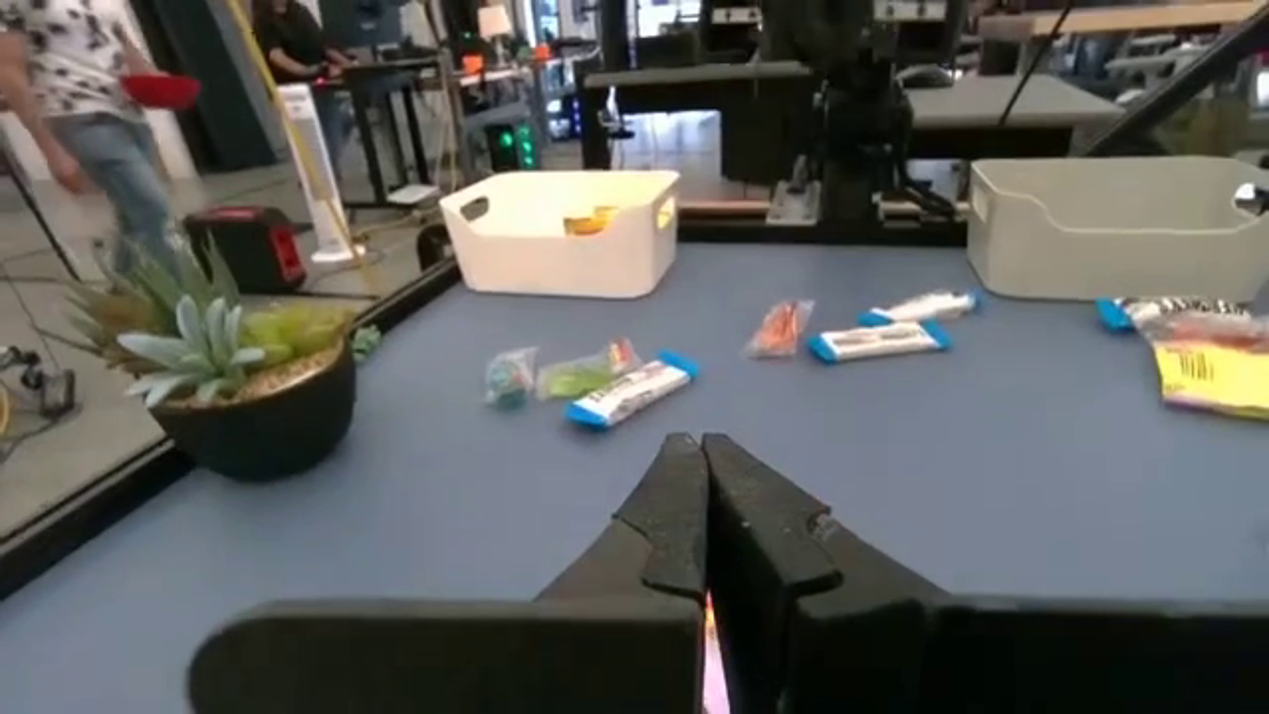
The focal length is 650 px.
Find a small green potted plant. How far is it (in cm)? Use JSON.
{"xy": [244, 373], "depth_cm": 31.0}
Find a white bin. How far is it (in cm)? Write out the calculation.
Position in the image: (518, 254)
Edges: (451, 235), (675, 235)
Size in pixels = 675 - 451 = 224 px
True size: about 19.6 cm
Depth = focal length * true size / size in pixels = 650 * 19.6 / 224 = 56.9 cm
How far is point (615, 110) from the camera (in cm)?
107.8
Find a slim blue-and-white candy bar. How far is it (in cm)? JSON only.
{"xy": [609, 405], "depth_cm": 36.7}
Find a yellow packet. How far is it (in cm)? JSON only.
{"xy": [1214, 377], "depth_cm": 35.4}
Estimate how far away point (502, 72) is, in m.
4.755
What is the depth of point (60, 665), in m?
0.244
